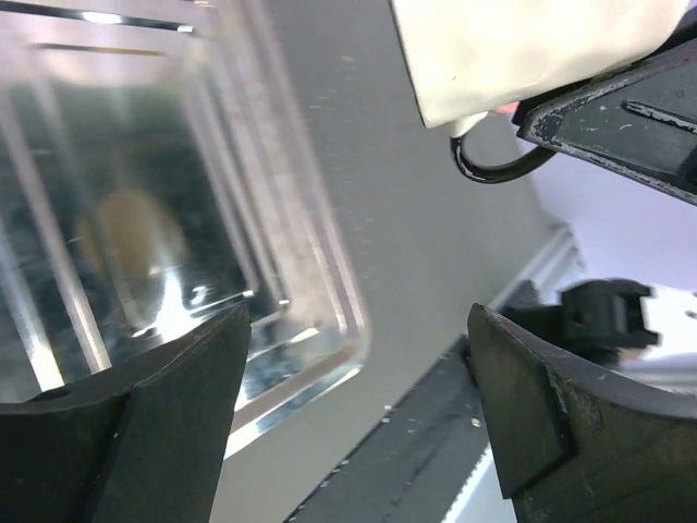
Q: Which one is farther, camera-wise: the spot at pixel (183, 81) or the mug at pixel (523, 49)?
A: the spot at pixel (183, 81)
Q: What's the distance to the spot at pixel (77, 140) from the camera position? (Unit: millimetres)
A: 245 millimetres
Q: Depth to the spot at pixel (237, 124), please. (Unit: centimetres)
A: 32.1 centimetres
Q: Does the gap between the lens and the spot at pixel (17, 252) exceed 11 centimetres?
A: yes
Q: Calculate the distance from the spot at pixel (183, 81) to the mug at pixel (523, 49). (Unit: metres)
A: 0.246 metres
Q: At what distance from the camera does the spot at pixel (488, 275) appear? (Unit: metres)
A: 0.528 metres
